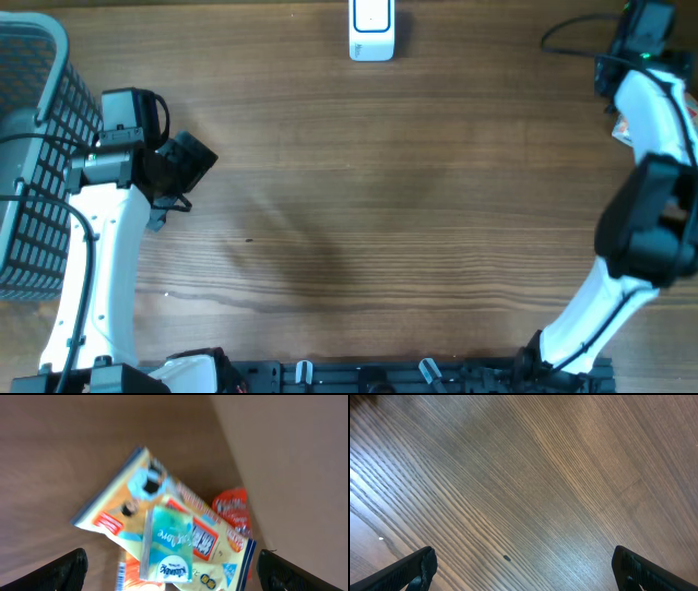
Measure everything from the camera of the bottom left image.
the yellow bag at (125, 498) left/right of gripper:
Left.
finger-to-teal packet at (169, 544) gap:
9 cm.
